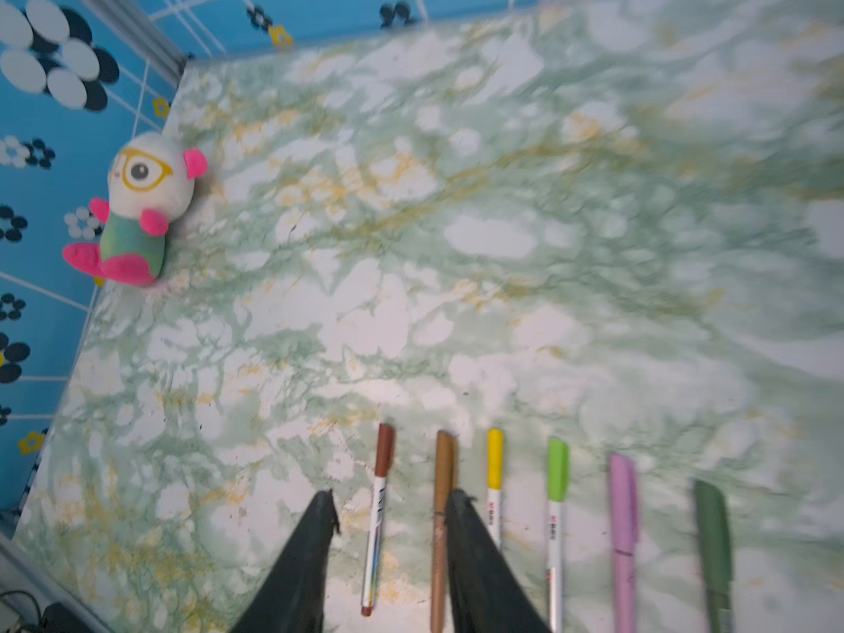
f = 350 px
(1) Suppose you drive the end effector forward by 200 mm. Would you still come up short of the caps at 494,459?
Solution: Nope.
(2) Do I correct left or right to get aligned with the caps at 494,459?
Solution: Right.
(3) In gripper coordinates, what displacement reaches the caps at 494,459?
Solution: 86 mm right; 136 mm down; 134 mm forward.
